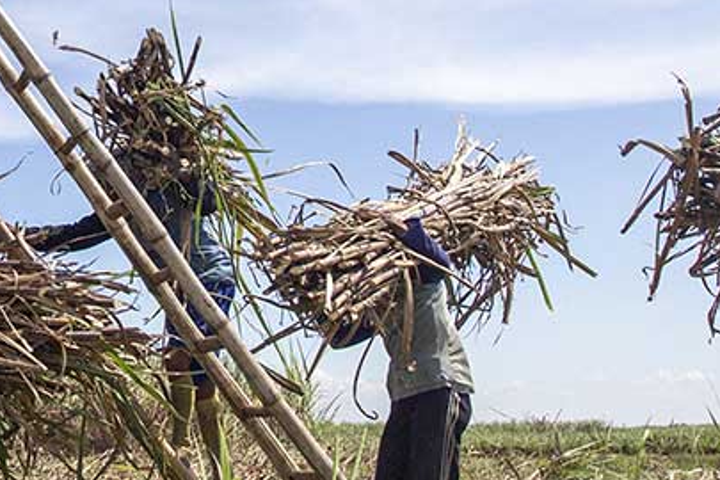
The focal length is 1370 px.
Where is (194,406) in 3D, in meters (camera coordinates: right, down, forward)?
(-0.66, 0.66, 5.42)

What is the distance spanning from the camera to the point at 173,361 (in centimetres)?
555

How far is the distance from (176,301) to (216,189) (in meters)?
0.66

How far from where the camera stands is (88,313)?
17.3 ft

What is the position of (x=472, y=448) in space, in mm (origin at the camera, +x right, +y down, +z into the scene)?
(996, 1864, 12220)

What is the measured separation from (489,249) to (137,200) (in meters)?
1.71

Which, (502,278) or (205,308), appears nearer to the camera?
(205,308)

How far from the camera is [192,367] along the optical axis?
18.3 ft

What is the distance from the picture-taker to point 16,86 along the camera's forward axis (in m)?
5.17

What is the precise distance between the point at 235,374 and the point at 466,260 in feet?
4.47

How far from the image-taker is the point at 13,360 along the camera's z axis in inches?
195

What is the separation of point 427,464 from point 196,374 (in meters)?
1.03

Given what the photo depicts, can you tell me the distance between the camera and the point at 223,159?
5.53m

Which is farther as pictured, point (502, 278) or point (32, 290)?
point (502, 278)

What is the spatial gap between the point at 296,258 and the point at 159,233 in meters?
0.56

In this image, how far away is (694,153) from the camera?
18.9 feet

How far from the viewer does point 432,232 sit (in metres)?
5.88

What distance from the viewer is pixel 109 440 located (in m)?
5.47

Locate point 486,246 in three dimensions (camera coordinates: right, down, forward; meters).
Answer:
(0.55, 0.03, 6.01)

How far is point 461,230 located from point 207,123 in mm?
1224
